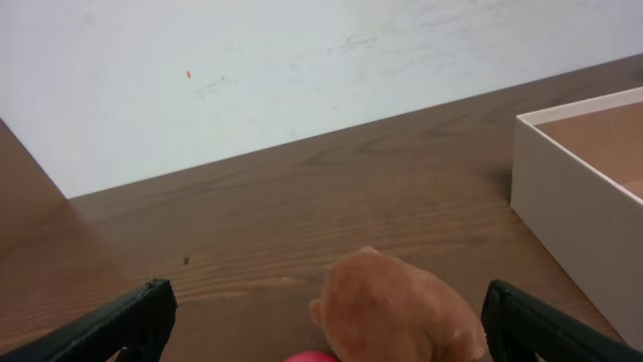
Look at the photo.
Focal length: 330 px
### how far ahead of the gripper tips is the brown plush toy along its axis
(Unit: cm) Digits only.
6

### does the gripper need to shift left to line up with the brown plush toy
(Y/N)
N

